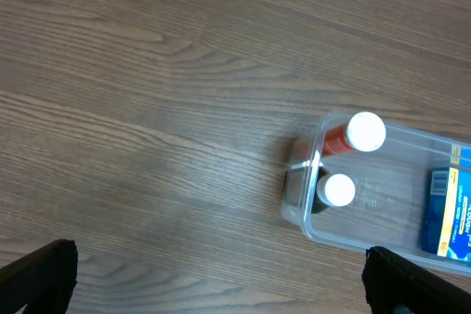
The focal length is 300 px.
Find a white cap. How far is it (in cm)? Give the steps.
Pixel: (334, 184)
Edge pixels: (317, 189), (355, 189)
Size in the image = 355 - 317 = 38 px
Physical size ~ 3.4 cm
Depth = focal length * physical size / size in the image = 300 * 3.4 / 38 = 26.8 cm
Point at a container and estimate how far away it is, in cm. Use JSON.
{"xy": [380, 220], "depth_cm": 40.0}
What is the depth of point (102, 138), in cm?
36.3
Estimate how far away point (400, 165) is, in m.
0.413
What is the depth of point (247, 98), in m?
0.394
